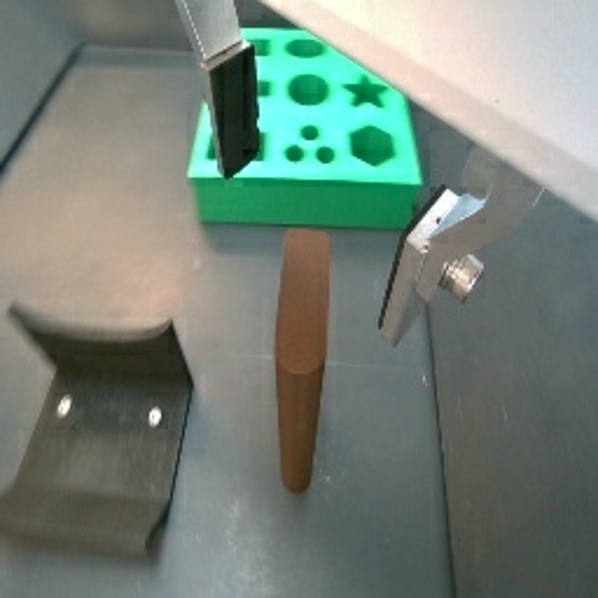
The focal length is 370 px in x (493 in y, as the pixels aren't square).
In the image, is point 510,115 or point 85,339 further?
point 85,339

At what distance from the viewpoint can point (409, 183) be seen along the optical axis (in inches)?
14.05

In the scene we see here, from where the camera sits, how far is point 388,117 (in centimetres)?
40.4

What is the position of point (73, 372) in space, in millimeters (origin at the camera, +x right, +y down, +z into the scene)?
(-186, 47, 308)

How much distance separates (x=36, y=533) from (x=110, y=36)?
54.2cm

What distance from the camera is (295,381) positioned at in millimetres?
159

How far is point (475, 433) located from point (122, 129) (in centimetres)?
47.7

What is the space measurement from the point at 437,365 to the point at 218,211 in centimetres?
24.5

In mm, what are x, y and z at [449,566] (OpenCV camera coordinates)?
(111, 142, 254)

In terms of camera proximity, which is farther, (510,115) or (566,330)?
(566,330)

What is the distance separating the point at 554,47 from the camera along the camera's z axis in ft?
0.196

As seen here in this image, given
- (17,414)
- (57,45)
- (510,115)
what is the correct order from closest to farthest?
(510,115), (17,414), (57,45)

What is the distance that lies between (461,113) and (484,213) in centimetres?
2.7

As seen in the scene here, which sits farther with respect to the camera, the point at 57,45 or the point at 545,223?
the point at 57,45

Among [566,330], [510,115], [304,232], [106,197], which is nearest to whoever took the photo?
[510,115]

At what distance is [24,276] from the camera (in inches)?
14.39

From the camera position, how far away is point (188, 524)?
266 millimetres

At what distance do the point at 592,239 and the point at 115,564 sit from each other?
374mm

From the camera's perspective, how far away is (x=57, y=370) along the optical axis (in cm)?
30.9

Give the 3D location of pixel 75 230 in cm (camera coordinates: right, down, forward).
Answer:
(-23.5, -5.6, 39.4)

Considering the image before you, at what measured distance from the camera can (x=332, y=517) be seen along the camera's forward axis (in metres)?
0.268

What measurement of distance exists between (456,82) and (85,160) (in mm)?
481

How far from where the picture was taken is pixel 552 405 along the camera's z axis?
9.25 inches
